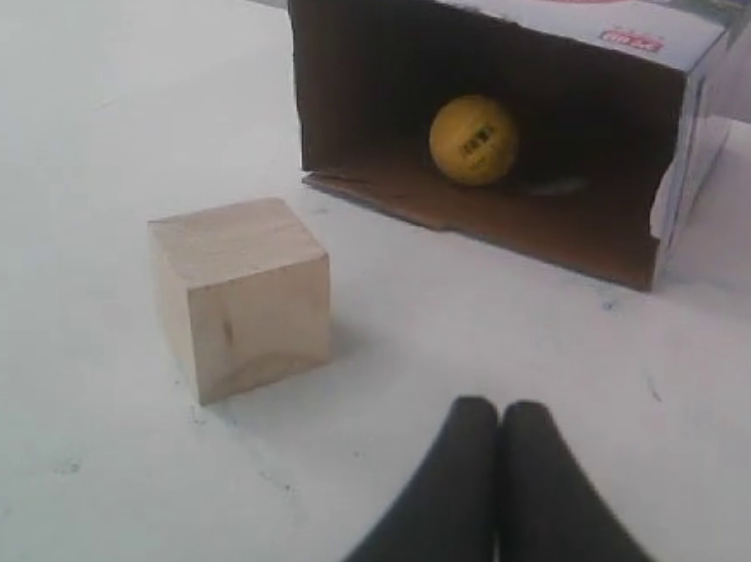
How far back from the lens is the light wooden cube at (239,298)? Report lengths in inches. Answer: 13.9 inches
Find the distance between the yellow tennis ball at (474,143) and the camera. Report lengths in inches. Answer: 20.5 inches
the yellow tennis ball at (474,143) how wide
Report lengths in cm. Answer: 5.7 centimeters
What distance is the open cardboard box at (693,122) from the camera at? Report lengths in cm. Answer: 44.4 centimeters
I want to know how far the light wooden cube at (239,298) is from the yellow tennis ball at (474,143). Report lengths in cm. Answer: 21.0 centimeters
